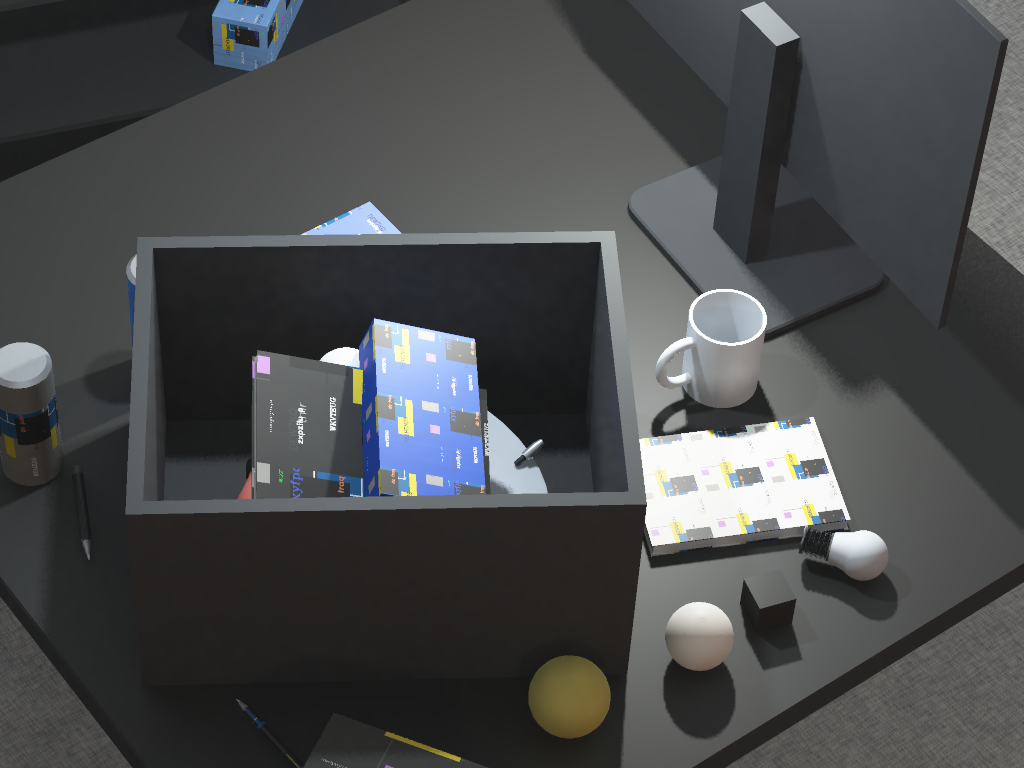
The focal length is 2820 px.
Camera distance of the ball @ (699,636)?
About 2.30m
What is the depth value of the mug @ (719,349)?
About 2.49m
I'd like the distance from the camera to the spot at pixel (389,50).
About 2.85m
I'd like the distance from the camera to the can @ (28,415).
About 2.38m
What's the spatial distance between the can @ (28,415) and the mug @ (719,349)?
About 0.60m
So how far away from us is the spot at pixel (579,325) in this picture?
About 2.44m
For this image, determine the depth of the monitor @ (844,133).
About 2.46m
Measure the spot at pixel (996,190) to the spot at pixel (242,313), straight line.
About 1.60m
